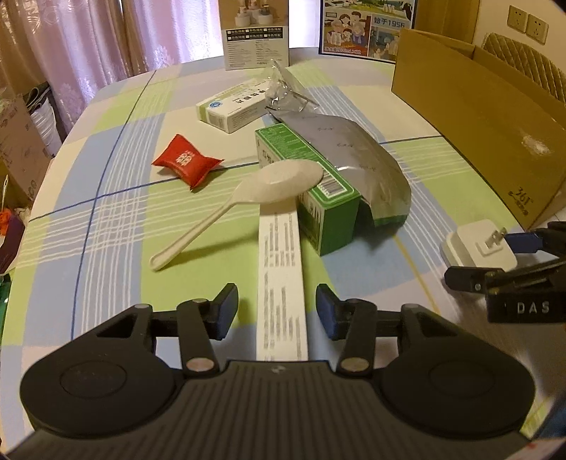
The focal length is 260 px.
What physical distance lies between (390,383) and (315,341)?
11.5 centimetres

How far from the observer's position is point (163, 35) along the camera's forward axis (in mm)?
833

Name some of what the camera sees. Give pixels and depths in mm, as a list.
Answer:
- white plastic spoon (247, 197): 172 mm
- green carton (337, 213): 174 mm
- long white printed box (279, 262): 155 mm
- white-and-green medicine box (233, 107): 298 mm
- red sachet (186, 161): 245 mm

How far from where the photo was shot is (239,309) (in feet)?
0.565

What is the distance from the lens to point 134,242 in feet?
0.672

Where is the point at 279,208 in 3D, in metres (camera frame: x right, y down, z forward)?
(0.000, -0.013, 0.187)

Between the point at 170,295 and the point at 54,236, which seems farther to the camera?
the point at 54,236

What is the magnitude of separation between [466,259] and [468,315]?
4.5 cm

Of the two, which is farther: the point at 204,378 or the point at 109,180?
the point at 109,180

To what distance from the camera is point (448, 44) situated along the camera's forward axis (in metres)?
0.310

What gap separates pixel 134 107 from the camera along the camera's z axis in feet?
1.200

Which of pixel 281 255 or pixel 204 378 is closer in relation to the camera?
pixel 204 378

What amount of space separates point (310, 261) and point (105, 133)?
1.154 ft

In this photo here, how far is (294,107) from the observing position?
26.5 centimetres

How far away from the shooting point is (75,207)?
0.758 ft

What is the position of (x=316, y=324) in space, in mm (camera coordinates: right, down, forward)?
(24, 65, 167)

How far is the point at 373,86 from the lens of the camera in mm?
394

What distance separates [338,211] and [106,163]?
0.283 meters
